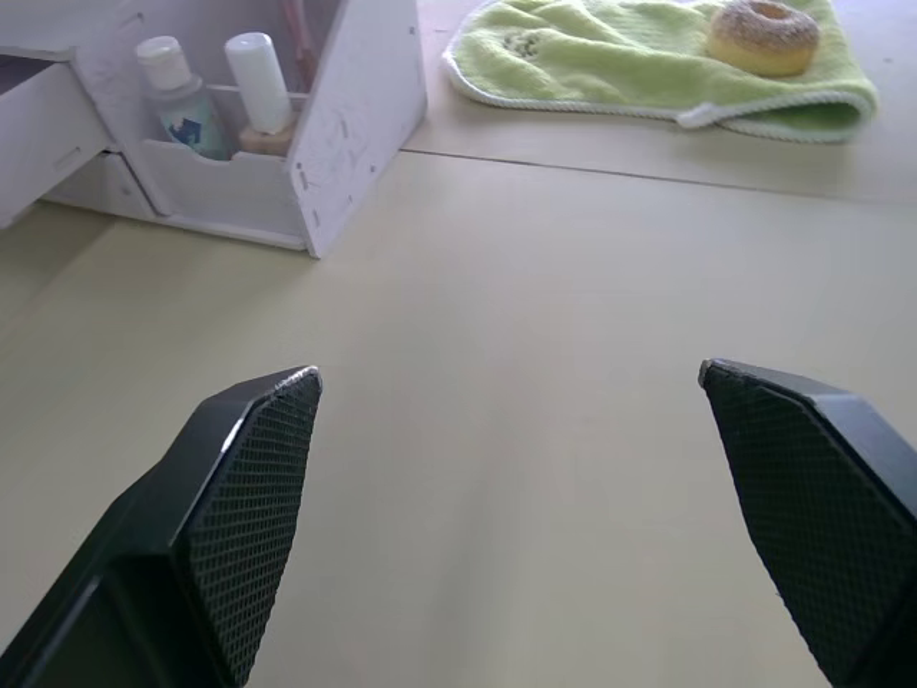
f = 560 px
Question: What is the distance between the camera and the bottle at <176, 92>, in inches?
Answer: ~12.1 in

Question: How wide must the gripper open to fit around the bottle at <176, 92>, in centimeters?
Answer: ~2.9 cm

